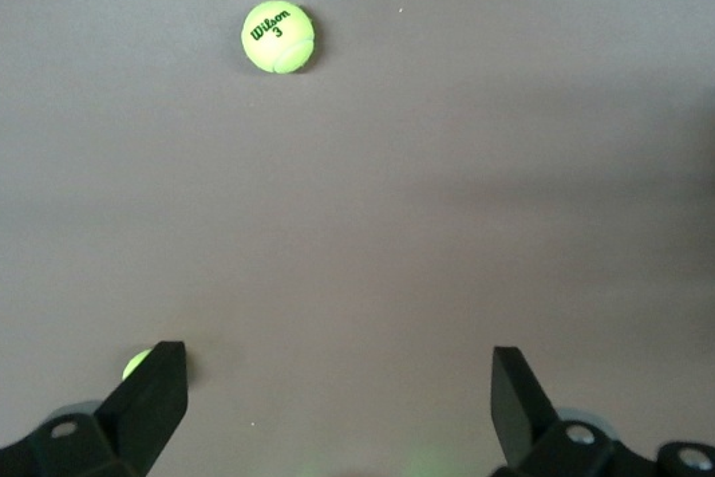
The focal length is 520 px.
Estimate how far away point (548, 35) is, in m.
0.53
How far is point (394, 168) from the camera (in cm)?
56.3
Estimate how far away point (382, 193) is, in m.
0.57
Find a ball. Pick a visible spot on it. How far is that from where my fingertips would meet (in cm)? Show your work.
Where the fingertips would meet: at (339, 375), depth ≈ 16.4 cm
Ball: at (277, 35), depth ≈ 47.4 cm
Ahead = object depth − fingertip depth = 47.4 − 16.4 = 31.0 cm
Right of the fingertips ≈ -7.6 cm
Down from the fingertips ≈ -19.3 cm
Total distance = √(ahead² + right² + down²) = √(31.0² + (-7.6)² + (-19.3)²) = 37.3 cm
